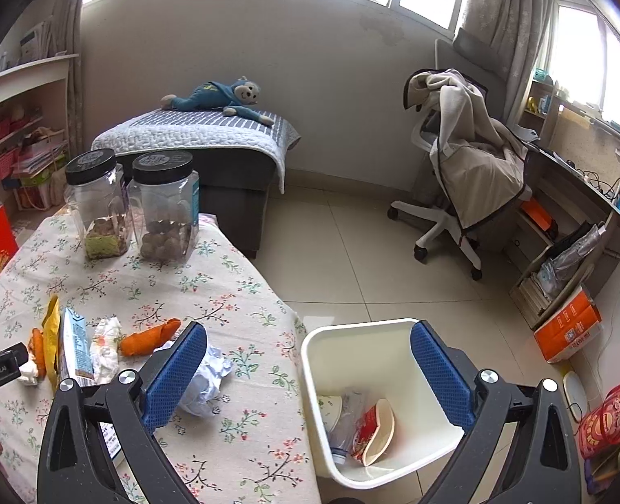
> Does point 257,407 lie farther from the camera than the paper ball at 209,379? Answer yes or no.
Yes.
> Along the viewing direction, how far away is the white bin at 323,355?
The white bin at 323,355 sits about 14 inches away.
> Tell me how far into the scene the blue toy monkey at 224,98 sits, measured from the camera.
29 inches.
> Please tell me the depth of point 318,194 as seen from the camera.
It's 50 inches away.
